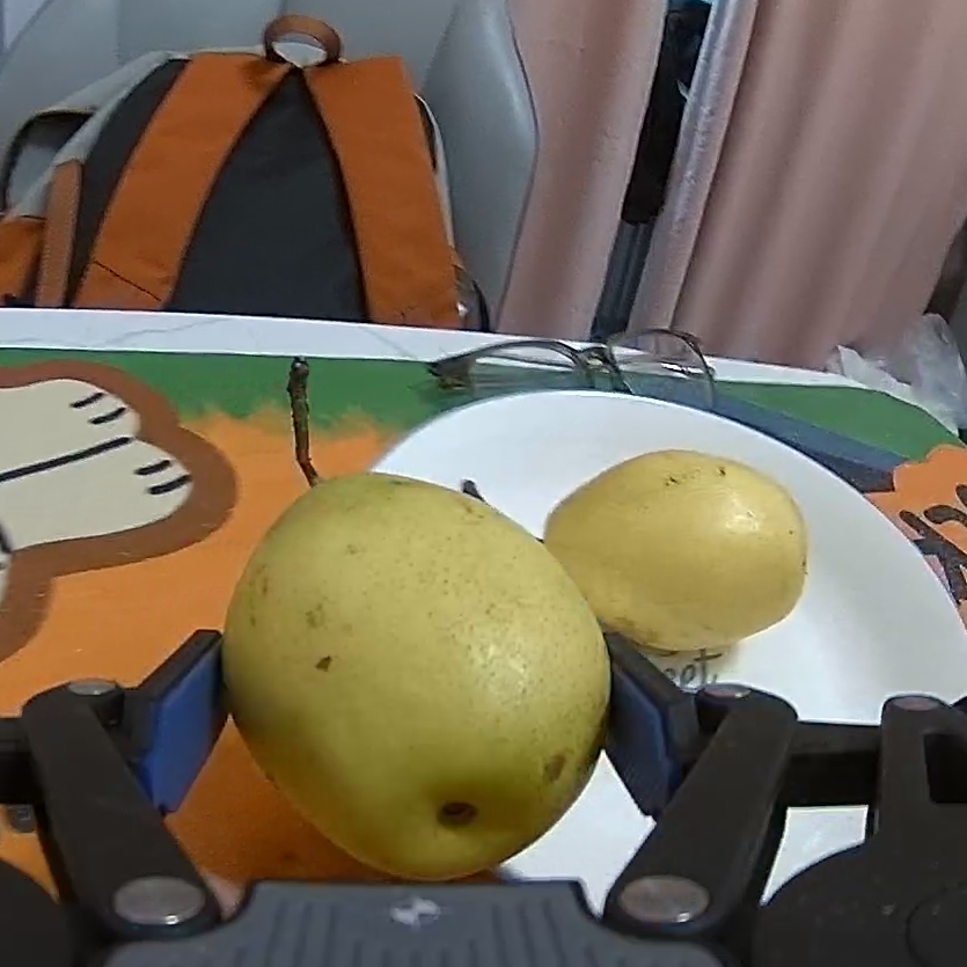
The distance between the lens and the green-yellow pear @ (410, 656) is 12 cm.
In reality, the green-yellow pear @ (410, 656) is 6 cm wide.
